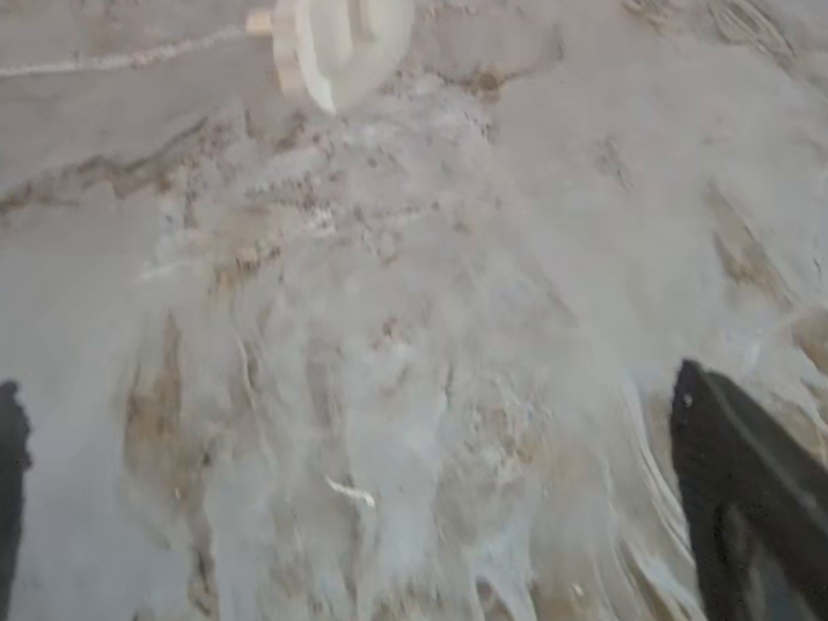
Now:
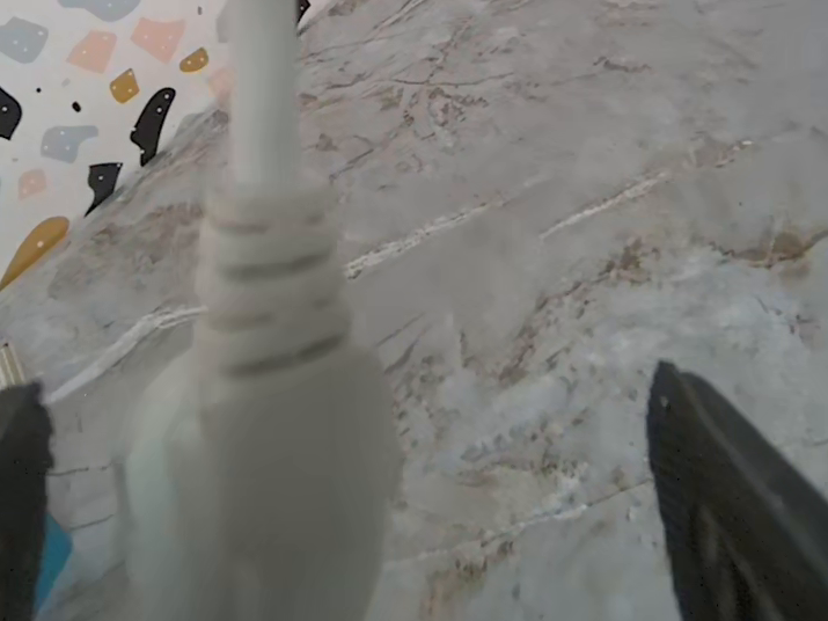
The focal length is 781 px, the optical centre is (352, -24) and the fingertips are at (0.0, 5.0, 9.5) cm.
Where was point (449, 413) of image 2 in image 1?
[234, 166]
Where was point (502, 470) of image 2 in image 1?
[274, 205]
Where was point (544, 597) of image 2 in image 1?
[301, 281]
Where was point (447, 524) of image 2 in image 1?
[230, 237]
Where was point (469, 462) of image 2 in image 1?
[249, 199]
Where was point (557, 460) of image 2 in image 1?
[315, 200]
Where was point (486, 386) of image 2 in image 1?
[265, 150]
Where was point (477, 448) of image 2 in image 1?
[256, 190]
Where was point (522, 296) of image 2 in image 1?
[298, 91]
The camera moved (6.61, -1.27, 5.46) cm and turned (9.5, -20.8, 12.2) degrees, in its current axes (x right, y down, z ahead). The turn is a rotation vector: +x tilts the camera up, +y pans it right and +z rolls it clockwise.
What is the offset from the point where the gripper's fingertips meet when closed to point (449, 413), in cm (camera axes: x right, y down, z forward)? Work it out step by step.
Match in image 1: (234, 166)
Lens distortion: small
Without the rotation = (234, 166) rotated by (-9.5, 20.8, -12.2) degrees = (583, 308)
Parallax in x = 583 - 449 = 134 px
Pixels from centre = 583 - 352 = 231 px
Depth = (focal length × move right - pixels from centre × move ahead) / parallax = (781 × 6.61 - 231 × 5.46) / 134 = (5162.41 - 1261.26) / 134 = 3901.15 / 134 = 29.1 cm
Right of the camera ≈ 3.7 cm
Down from the camera ≈ 15.2 cm
Offset = (right, down, depth) - fingertips = (3.7, 15.2, 29.1) - (0.0, 5.0, 9.5) = (3.7, 10.2, 19.6) cm
Would closing now pinch that exact spot? no
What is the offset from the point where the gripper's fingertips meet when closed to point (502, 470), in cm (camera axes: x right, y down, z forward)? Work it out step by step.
Match in image 1: (274, 205)
Lens distortion: small
Without the rotation = (274, 205) rotated by (-9.5, 20.8, -12.2) degrees = (638, 349)
Parallax in x = 638 - 502 = 136 px
Pixels from centre = 638 - 352 = 286 px
Depth = (focal length × move right - pixels from centre × move ahead) / parallax = (781 × 6.61 - 286 × 5.46) / 136 = (5162.41 - 1561.56) / 136 = 3600.85 / 136 = 26.5 cm
Right of the camera ≈ 5.1 cm
Down from the camera ≈ 15.7 cm
Offset = (right, down, depth) - fingertips = (5.1, 15.7, 26.5) - (0.0, 5.0, 9.5) = (5.1, 10.7, 17.0) cm
Would closing now pinch that exact spot? no
